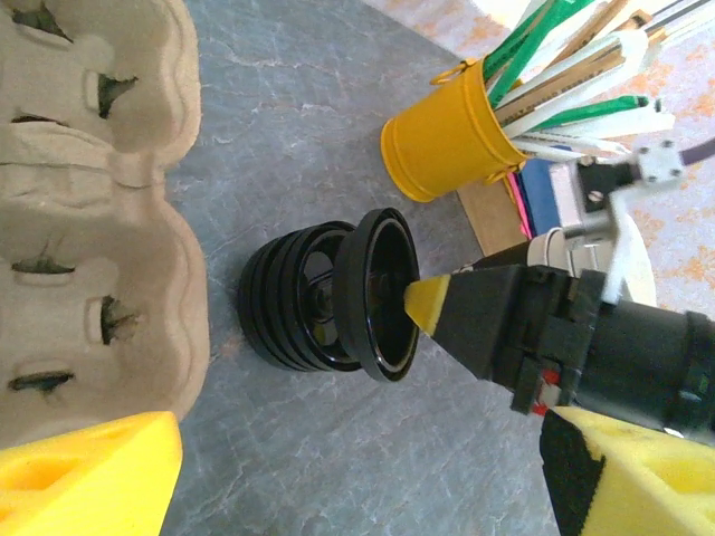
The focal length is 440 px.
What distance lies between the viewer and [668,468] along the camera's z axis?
6.9 centimetres

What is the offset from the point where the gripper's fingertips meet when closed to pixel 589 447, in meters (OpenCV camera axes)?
(0.039, -0.005, -0.020)

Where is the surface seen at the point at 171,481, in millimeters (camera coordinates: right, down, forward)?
(-38, 45, 93)

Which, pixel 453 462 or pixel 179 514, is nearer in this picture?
pixel 179 514

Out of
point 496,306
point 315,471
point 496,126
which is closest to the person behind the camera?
point 496,306

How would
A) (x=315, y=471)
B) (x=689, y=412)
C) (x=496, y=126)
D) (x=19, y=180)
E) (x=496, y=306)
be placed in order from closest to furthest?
1. (x=19, y=180)
2. (x=689, y=412)
3. (x=496, y=306)
4. (x=315, y=471)
5. (x=496, y=126)

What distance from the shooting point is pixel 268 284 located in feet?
0.799

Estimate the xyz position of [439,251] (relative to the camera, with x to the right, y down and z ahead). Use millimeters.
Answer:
(89, -18, 449)

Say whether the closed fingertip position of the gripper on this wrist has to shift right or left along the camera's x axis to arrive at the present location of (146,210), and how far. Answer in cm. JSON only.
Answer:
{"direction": "left", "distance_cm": 8.7}

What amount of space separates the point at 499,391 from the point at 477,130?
0.895 ft

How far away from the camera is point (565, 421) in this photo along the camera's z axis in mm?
82

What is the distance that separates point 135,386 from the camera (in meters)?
0.184

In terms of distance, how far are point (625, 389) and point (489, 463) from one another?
27.9 centimetres

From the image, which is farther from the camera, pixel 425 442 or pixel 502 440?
pixel 502 440

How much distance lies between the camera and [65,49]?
0.201 m

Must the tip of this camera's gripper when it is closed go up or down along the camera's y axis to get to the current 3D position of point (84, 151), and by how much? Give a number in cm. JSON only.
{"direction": "up", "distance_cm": 7.9}

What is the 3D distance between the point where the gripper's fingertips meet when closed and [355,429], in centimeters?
24.8

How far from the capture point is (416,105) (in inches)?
15.94

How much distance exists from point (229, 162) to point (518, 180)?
0.292 m

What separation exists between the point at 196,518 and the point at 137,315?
12.7 centimetres

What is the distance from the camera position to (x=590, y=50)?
31.2 centimetres

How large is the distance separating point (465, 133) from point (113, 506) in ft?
1.159

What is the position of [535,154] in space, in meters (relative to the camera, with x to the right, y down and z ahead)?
(0.152, -0.095, 0.362)

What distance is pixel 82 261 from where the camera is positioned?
0.192 metres

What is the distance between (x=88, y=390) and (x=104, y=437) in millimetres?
123

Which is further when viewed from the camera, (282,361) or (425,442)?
(425,442)

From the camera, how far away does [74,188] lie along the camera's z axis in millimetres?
161
